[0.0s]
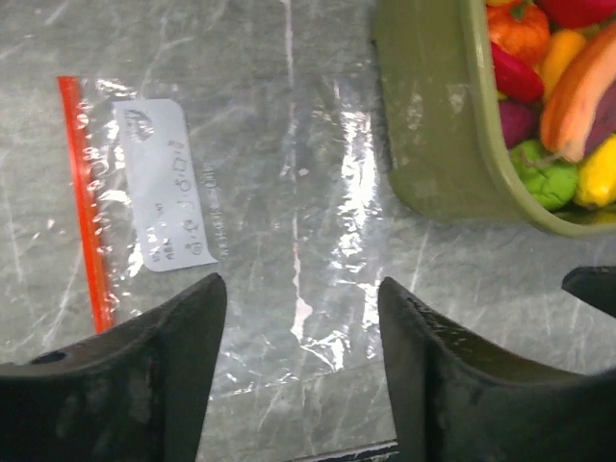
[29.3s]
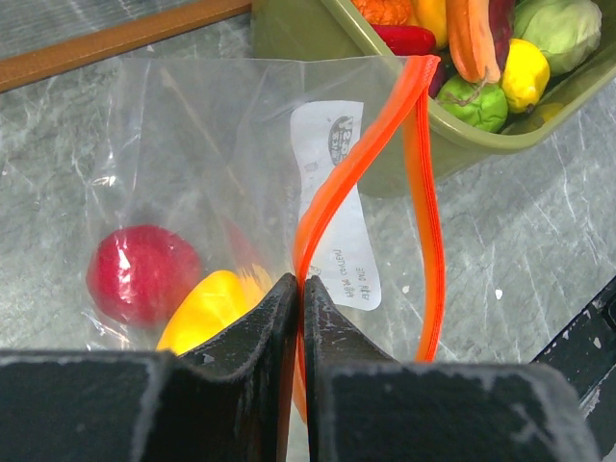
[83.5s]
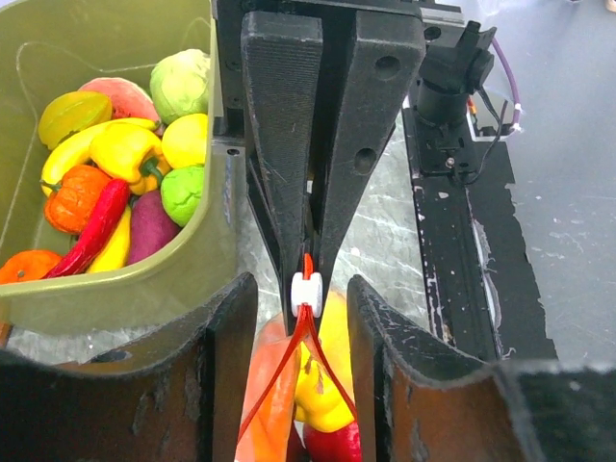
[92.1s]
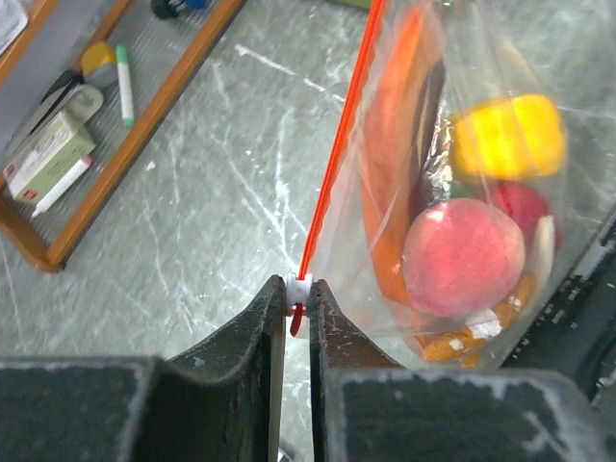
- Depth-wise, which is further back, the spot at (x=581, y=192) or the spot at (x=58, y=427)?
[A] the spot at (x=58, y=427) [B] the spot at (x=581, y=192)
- [B] the spot at (x=581, y=192)
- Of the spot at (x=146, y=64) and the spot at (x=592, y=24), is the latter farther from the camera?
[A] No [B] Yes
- [A] No
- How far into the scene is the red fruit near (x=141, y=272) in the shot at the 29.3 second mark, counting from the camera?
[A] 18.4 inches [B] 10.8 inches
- [B] 10.8 inches
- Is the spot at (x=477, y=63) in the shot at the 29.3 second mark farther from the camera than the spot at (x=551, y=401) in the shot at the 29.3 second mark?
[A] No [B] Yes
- [B] Yes
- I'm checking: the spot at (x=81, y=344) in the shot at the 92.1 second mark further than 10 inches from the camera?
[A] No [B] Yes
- [B] Yes
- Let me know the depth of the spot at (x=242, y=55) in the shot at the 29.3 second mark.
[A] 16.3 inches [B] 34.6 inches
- [A] 16.3 inches
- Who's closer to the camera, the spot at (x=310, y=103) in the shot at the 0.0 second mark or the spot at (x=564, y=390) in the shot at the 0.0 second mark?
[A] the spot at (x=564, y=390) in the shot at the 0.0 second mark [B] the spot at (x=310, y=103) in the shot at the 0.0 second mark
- [A] the spot at (x=564, y=390) in the shot at the 0.0 second mark
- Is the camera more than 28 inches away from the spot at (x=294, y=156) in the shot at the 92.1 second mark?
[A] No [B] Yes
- [A] No
